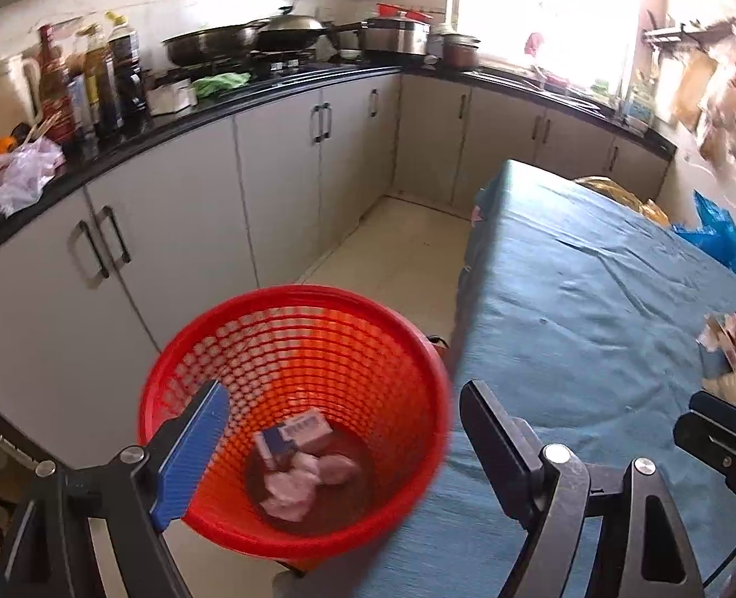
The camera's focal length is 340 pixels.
**Which one is less deep in the scene, the spot at 405,400 or the black counter located at 238,96?**
spot at 405,400

**ok so the spot at 112,310 and the spot at 332,472, which one is further away from the camera in this shot**
spot at 112,310

**In terms of depth, which comes first from the camera: the spot at 614,197 or the spot at 415,280?**
spot at 614,197

**Depth reading at the spot at 210,271 in millimeters? Roughly is fine. Just the number.**
804

**Find the distance between the spot at 508,58 and the camera. Report lengths in millimeters. Roughly is fine. Just the number.**
1566

**What's the spatial distance between the spot at 332,472 and the black counter located at 238,96 in millimeters? Roughly is fine. Just the number.**
772

